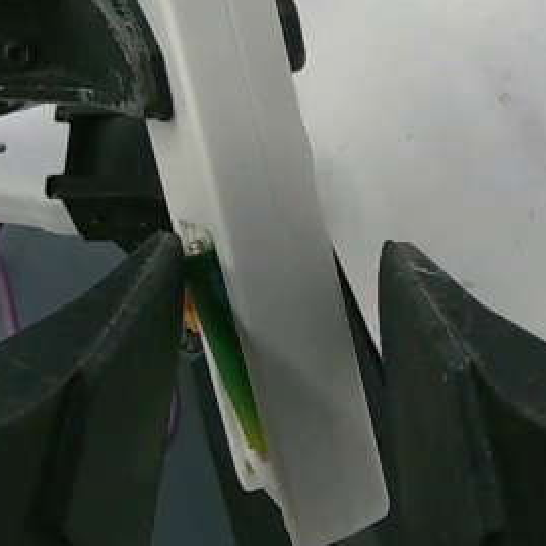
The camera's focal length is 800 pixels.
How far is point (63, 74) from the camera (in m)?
0.18
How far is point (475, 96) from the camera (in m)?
0.46
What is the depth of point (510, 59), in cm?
44.8
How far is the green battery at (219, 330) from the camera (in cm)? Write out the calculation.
True size ≈ 4.2 cm
Endpoints: (194, 241), (253, 450)
Size in pixels = √((253 - 194)² + (450 - 241)²) = 217 px
Distance from the camera = focal length × true size / size in pixels = 800 × 4.2 / 217 = 15.5 cm
